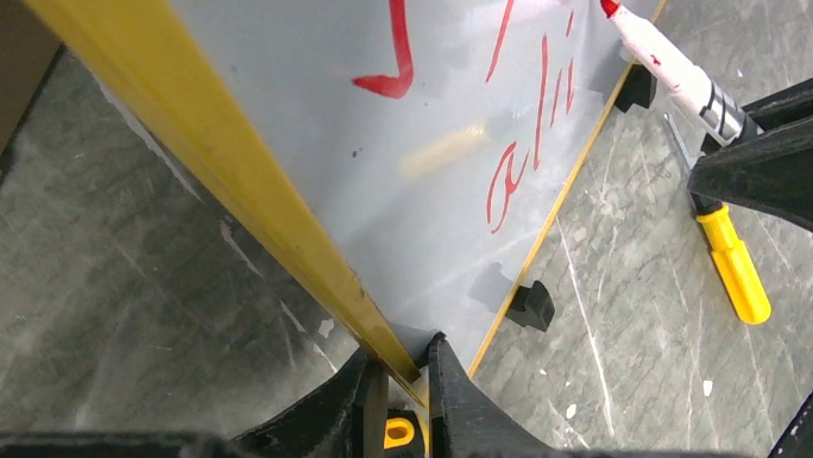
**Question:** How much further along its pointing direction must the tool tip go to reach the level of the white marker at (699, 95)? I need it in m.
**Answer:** 0.053 meters

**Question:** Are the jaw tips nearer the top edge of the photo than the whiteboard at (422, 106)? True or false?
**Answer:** false

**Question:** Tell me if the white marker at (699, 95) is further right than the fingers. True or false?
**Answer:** true

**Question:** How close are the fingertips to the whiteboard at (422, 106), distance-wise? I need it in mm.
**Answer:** 80 millimeters

